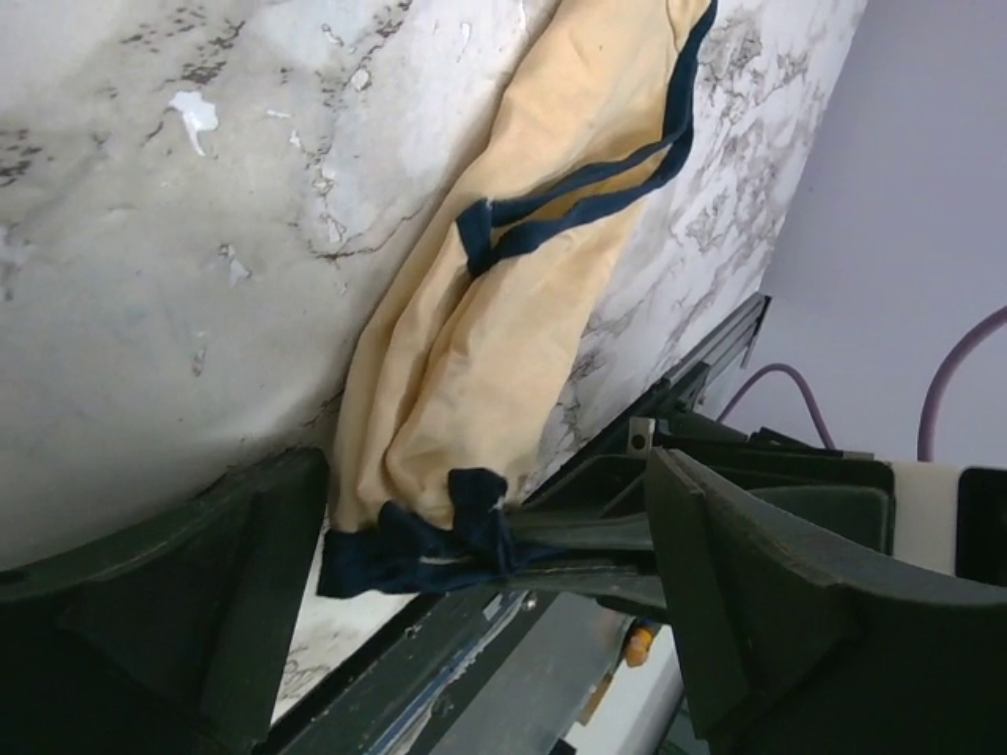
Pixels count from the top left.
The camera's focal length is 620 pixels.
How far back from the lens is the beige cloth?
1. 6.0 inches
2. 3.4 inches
1
